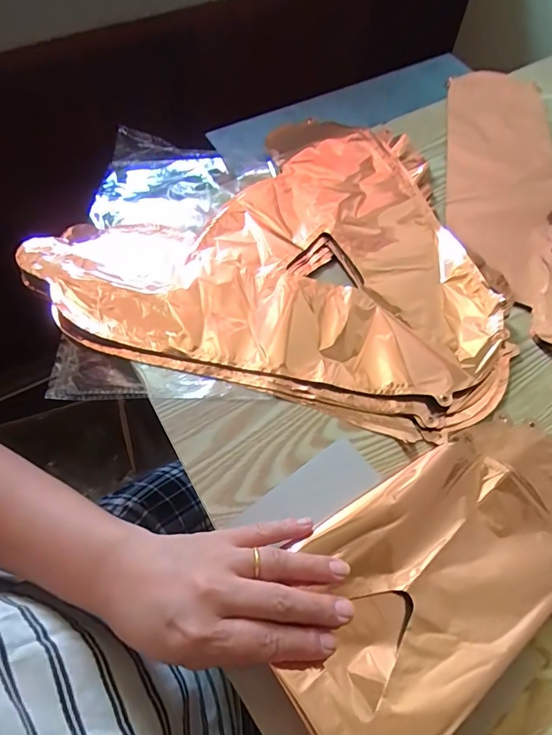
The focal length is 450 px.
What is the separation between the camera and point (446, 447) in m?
0.357

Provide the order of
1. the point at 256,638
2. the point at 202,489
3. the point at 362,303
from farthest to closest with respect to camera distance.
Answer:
the point at 362,303
the point at 202,489
the point at 256,638

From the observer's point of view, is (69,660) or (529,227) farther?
(529,227)

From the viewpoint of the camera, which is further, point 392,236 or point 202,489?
point 392,236

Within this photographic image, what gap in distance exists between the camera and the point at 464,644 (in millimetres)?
274

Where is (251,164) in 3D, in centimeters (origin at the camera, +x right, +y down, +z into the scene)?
(-2.8, -22.9, 50.8)

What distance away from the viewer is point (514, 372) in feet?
1.300

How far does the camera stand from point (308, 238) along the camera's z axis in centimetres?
45.6

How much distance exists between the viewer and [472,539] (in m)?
0.320

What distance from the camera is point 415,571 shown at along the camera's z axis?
0.300m

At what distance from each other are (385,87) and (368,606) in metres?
0.674

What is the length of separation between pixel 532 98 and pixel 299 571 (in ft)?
2.243

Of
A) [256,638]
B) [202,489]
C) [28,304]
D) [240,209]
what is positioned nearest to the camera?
[256,638]

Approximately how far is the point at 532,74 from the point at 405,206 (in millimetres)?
366

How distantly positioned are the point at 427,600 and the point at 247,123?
0.584m

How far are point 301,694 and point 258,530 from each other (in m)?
0.091

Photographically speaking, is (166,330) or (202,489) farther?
(166,330)

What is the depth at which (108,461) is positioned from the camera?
2.975 ft

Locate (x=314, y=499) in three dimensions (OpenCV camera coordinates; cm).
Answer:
(2.9, 9.9, 33.7)

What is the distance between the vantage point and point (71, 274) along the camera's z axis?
418 millimetres

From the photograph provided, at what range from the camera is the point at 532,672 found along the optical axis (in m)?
0.287

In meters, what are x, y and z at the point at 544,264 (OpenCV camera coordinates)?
(0.272, -0.104, 0.458)

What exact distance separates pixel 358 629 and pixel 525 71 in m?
0.760
